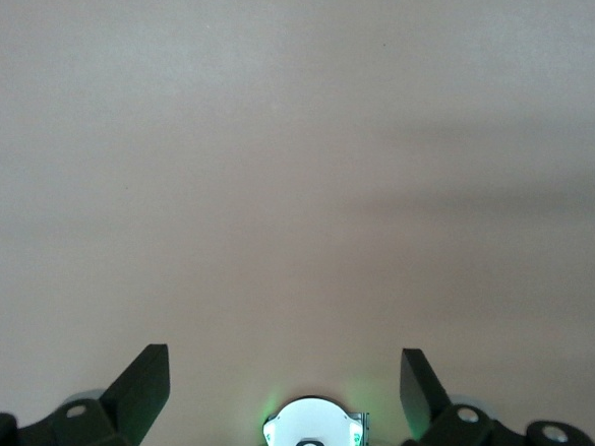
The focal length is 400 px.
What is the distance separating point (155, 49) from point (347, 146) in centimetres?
30.6

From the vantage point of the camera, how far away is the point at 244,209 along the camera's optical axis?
0.63 meters

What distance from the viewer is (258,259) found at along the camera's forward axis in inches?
25.74

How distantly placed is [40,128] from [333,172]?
17.64 inches

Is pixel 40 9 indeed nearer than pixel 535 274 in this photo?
Yes

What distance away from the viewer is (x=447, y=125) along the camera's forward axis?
566mm

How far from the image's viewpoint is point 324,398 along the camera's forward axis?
0.74 meters

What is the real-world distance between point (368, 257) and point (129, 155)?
407 mm

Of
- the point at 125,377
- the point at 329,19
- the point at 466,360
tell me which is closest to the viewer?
the point at 125,377

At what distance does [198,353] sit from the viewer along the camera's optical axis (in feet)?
2.37

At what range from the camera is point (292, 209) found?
2.042 ft

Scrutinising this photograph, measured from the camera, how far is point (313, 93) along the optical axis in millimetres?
563

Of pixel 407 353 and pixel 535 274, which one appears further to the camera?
pixel 535 274

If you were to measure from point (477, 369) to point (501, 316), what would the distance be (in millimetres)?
114

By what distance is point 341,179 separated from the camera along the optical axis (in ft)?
1.98

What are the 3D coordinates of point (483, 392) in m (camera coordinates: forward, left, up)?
(0.719, -0.346, -0.316)

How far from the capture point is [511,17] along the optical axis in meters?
0.52

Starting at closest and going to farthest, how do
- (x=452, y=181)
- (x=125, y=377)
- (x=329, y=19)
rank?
1. (x=125, y=377)
2. (x=329, y=19)
3. (x=452, y=181)

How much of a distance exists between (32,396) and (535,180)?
98.3 centimetres

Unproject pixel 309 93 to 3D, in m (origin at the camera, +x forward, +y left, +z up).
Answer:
(0.564, -0.018, 0.186)

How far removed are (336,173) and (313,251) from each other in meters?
0.13

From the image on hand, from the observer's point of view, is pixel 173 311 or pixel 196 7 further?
pixel 173 311

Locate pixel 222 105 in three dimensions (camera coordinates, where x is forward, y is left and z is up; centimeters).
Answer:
(57.6, 10.9, 17.2)
